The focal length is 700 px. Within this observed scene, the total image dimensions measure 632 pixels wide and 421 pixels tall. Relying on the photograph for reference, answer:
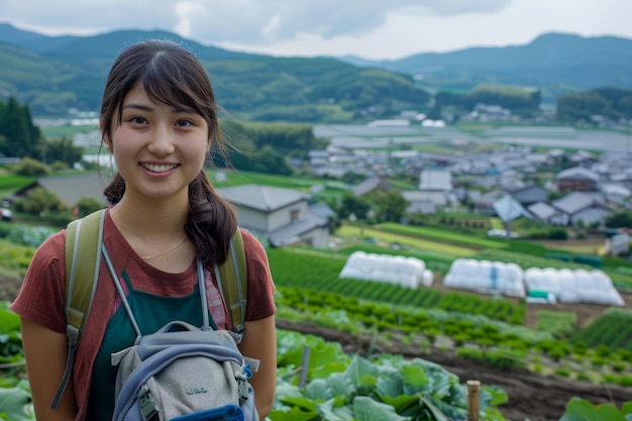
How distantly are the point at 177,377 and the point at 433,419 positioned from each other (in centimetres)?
179

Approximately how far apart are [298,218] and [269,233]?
10.4ft

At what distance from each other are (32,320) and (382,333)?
1235 cm

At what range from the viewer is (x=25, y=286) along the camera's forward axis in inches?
65.1

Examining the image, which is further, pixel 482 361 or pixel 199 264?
pixel 482 361

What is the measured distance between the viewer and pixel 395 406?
3.04m

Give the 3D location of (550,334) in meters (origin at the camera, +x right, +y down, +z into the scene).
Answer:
(6.62, 3.50, 19.77)

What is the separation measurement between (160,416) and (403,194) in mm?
56411

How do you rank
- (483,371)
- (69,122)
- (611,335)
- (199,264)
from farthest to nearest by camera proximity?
1. (69,122)
2. (611,335)
3. (483,371)
4. (199,264)

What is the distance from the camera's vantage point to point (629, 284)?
108ft

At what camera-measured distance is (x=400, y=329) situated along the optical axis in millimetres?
14344

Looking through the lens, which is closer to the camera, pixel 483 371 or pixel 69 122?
pixel 483 371

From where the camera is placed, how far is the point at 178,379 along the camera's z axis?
1.51m

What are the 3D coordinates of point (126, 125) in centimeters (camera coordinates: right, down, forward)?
(-46, -21, 171)

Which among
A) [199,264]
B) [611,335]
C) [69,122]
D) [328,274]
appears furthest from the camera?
[69,122]

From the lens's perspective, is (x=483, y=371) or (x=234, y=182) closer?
(x=483, y=371)

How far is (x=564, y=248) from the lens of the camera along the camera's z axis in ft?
145

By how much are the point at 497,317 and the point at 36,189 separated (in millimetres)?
25715

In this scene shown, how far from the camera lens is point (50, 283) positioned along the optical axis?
1.63 meters

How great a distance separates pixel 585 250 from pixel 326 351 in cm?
4242

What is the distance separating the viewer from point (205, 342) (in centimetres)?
159

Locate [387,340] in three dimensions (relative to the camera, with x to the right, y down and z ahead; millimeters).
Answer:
(1292, 2365, 12727)

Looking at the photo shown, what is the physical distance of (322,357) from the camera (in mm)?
3945
